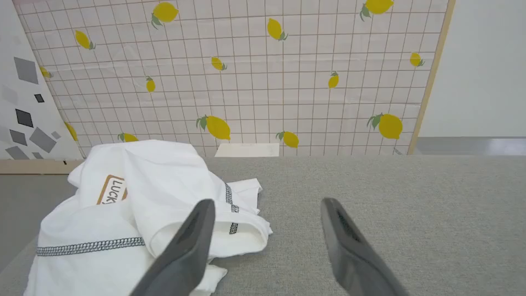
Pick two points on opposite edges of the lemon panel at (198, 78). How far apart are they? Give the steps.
True size ≈ 124.3 cm
Edge pixels: (48, 78), (433, 78)
Apparent size = 433 - 48 = 385 px
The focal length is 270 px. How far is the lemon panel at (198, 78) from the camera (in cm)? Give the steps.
Depth = focal length · true size / apparent size = 270 · 124.3 / 385 = 87.2 cm
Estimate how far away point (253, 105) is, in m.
0.899
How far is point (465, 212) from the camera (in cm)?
30.4
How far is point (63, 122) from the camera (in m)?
0.994
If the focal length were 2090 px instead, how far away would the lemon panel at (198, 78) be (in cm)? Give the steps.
Depth = focal length · true size / apparent size = 2090 · 124.3 / 385 = 674.8 cm
